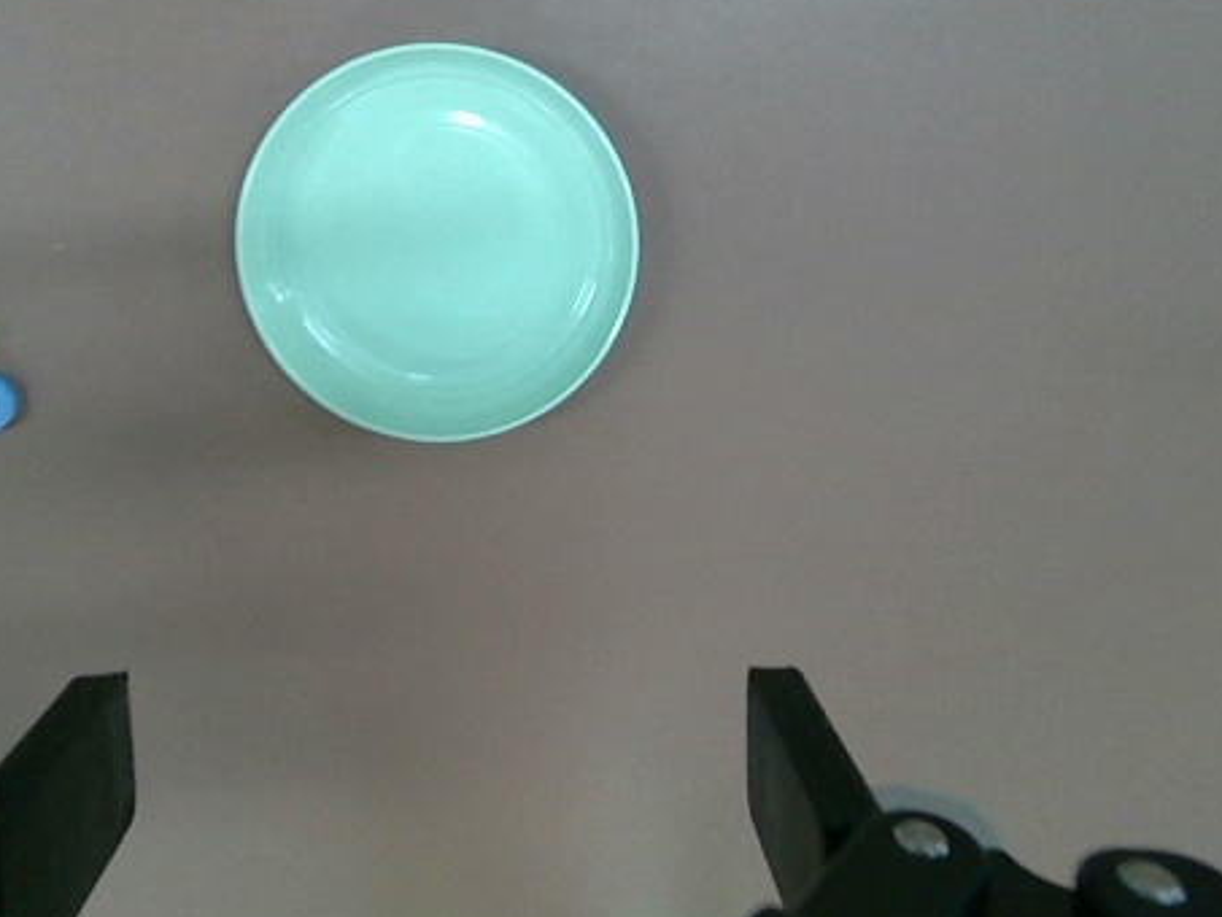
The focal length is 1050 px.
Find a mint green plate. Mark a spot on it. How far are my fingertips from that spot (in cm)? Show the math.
Where the fingertips would meet: at (439, 689), depth ≈ 16.4 cm
Mint green plate: at (438, 225), depth ≈ 53.5 cm
Ahead = object depth - fingertip depth = 53.5 - 16.4 = 37.1 cm
Right of the fingertips ≈ -2.5 cm
Down from the fingertips ≈ -10.3 cm
Total distance = √(ahead² + right² + down²) = √(37.1² + (-2.5)² + (-10.3)²) = 38.6 cm
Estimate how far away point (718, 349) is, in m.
0.549
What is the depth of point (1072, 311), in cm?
54.3
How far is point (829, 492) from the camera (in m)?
0.565
